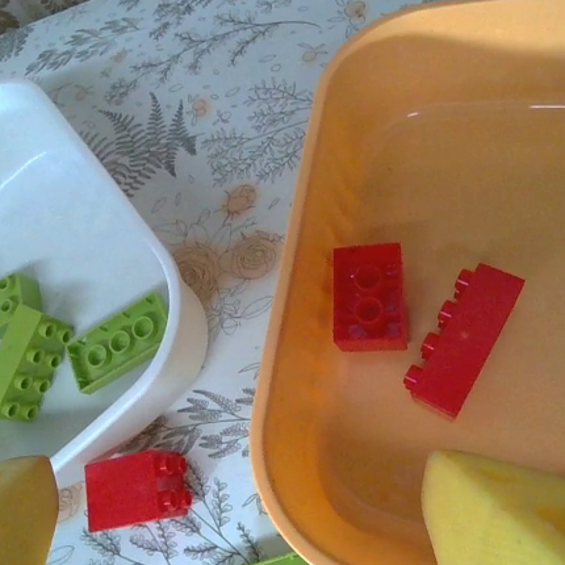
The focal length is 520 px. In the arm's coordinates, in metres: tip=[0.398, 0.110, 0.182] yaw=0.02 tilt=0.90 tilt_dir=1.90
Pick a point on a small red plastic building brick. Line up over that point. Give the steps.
Small red plastic building brick: pixel (456, 354)
Spot straight below the gripper: (362, 492)
Offset right in the picture ≈ 0.048 m
Offset up in the picture ≈ 0.051 m
Picture right, in the arm's axes = (cos(yaw), sin(yaw)) = (cos(0.02), sin(0.02)) = (1.000, 0.020)
Picture up, in the arm's axes = (-sin(yaw), cos(yaw)) = (-0.020, 1.000)
Move = offset right × picture right + offset up × picture up = 0.048 × (1.000, 0.020) + 0.051 × (-0.020, 1.000) = (0.047, 0.052) m
Target = tip + move = (0.398, 0.110) + (0.047, 0.052) = (0.445, 0.162) m
Distance to move = √(0.047² + 0.052²) = 0.070 m
Lined up to begin with (within 0.02 m)? 0.070 ≥ 0.02, so no
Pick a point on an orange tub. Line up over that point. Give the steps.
Orange tub: pixel (480, 130)
Spot straight below the gripper: (362, 492)
Offset right in the picture ≈ 0.082 m
Offset up in the picture ≈ 0.174 m
Picture right, in the arm's axes = (cos(yaw), sin(yaw)) = (cos(0.02), sin(0.02)) = (1.000, 0.020)
Picture up, in the arm's axes = (-sin(yaw), cos(yaw)) = (-0.020, 1.000)
Move = offset right × picture right + offset up × picture up = 0.082 × (1.000, 0.020) + 0.174 × (-0.020, 1.000) = (0.079, 0.176) m
Target = tip + move = (0.398, 0.110) + (0.079, 0.176) = (0.477, 0.286) m
Distance to move = √(0.079² + 0.176²) = 0.193 m
Lined up to begin with (within 0.02 m)? 0.193 ≥ 0.02, so no
